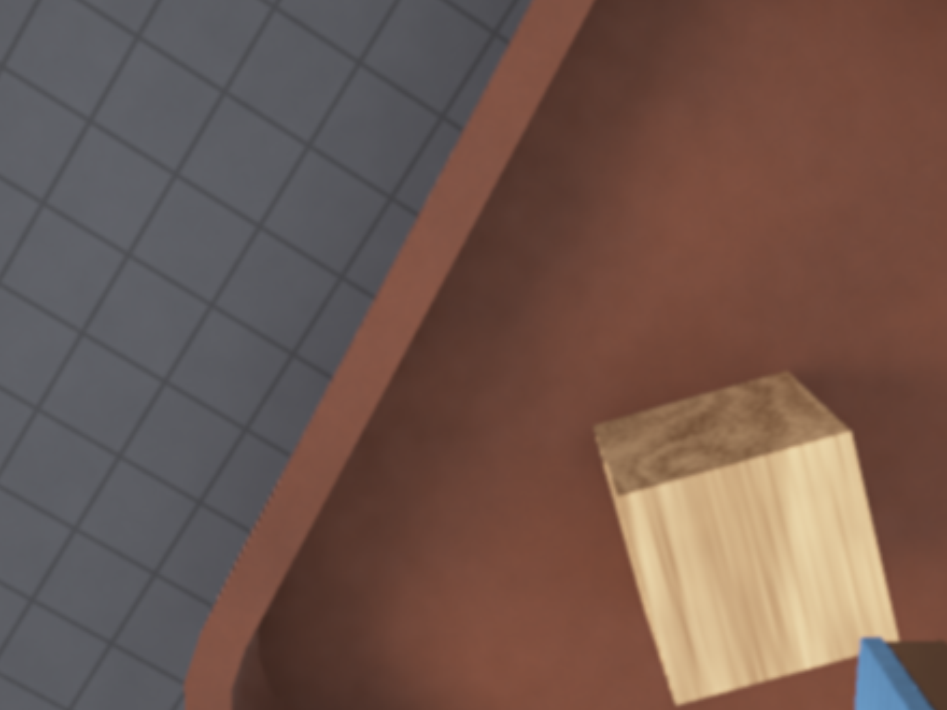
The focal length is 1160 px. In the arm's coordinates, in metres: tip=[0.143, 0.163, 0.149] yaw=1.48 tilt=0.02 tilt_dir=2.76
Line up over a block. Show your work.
Block: at (747, 534)
Spot straight below the gripper: (415, 499)
Offset right in the picture ≈ 0.045 m
Offset up in the picture ≈ 0.006 m (as if seen from straight overhead; perspective puts the point's pixel below the landing spot)
Picture right, in the arm's axes = (cos(yaw), sin(yaw)) = (cos(1.48), sin(1.48)) = (0.091, 0.996)
Picture up, in the arm's axes = (-sin(yaw), cos(yaw)) = (-0.996, 0.091)
Move = offset right × picture right + offset up × picture up = 0.045 × (0.091, 0.996) + 0.006 × (-0.996, 0.091) = (-0.002, 0.045) m
New position = tip + move = (0.143, 0.163) + (-0.002, 0.045) = (0.141, 0.208) m
Length of the move = √((-0.002)² + 0.045²) = 0.045 m
Lined up before moving (within 0.02 m)? 0.045 ≥ 0.02, so no
